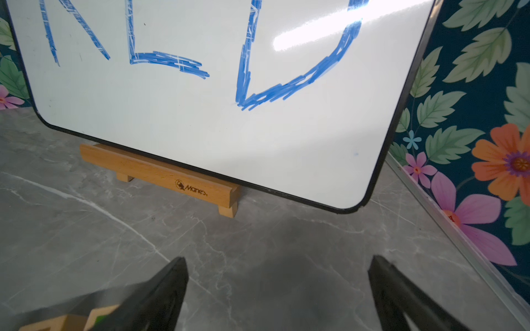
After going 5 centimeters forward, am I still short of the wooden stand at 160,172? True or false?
true

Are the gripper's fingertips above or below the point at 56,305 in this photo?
In the photo, the gripper's fingertips are above the point at 56,305.

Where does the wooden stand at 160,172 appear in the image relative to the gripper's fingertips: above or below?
In the image, the wooden stand at 160,172 is above the gripper's fingertips.

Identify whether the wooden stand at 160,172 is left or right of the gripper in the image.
Left, judging by the image.

